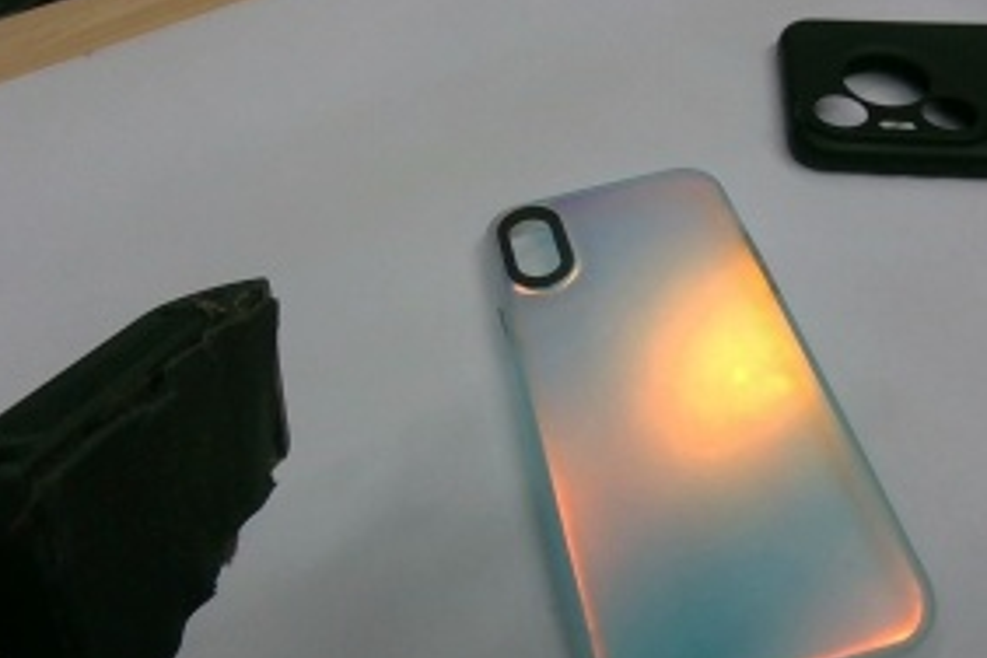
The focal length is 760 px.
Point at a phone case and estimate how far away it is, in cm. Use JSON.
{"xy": [740, 579], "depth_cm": 16.8}
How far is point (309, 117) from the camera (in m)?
0.281
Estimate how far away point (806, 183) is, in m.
0.249
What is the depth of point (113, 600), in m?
0.061
